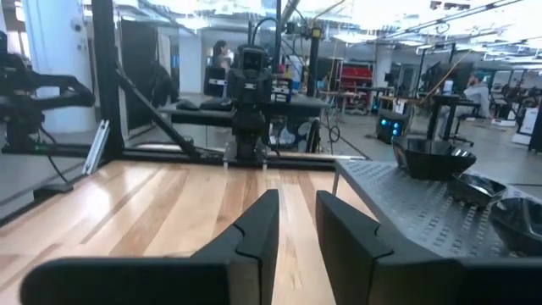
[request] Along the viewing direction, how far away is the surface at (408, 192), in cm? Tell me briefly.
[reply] 31.4 centimeters.
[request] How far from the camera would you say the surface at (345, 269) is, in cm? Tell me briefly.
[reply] Around 7.5 centimeters.
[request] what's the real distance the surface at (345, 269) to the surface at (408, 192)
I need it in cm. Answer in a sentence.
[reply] My estimate is 27.5 centimeters.
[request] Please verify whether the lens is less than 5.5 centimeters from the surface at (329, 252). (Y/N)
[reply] N
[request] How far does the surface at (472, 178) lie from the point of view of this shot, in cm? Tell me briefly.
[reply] 31.3 centimeters, roughly.
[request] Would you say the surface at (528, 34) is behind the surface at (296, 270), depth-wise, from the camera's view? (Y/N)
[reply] Y
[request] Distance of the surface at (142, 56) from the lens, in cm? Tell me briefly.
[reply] Roughly 286.6 centimeters.
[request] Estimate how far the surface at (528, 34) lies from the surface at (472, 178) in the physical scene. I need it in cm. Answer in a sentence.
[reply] They're about 600.9 centimeters apart.
